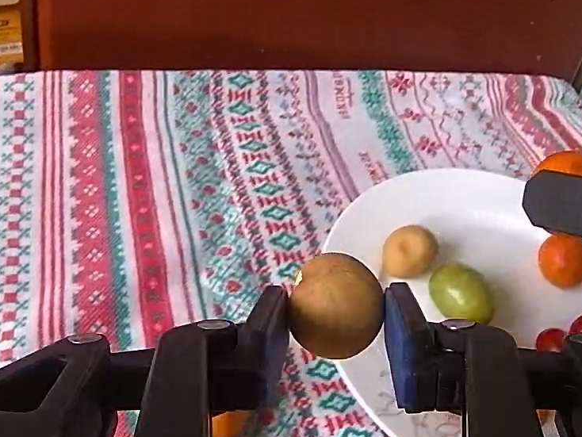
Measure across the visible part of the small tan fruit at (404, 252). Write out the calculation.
Physical span: about 2.8 cm
Edge pixels: (381, 252), (438, 252)
Apparent span = 438 - 381 = 57 px
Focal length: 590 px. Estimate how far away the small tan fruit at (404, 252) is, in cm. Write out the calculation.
Distance = focal length * physical span / apparent span = 590 * 2.8 / 57 = 29.0 cm
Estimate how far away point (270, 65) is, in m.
0.400
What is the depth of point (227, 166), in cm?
33.1
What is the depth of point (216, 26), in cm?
37.0
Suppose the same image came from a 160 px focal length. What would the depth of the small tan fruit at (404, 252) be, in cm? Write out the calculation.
Distance = focal length * physical span / apparent span = 160 * 2.8 / 57 = 7.9 cm
